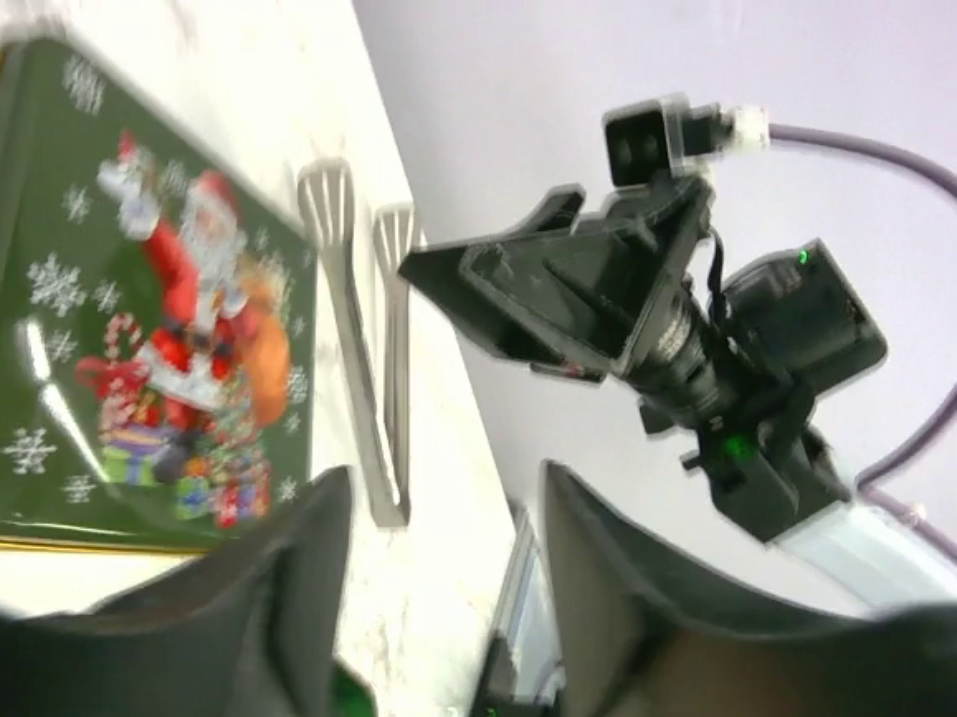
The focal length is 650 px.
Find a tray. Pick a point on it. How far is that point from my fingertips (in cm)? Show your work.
Where the fingertips would meet: pixel (443, 480), depth: about 14.9 cm
Tray: pixel (116, 356), depth: about 21.7 cm
Forward = object depth - fingertip depth = 21.7 - 14.9 = 6.8 cm
Right of the fingertips: about -11.1 cm
Down from the fingertips: about -3.3 cm
Straight-line distance = sqrt(forward^2 + right^2 + down^2) = sqrt(6.8^2 + (-11.1)^2 + (-3.3)^2) = 13.4 cm
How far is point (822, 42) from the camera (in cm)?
54.5
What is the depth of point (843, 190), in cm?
59.3
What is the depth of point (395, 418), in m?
0.524
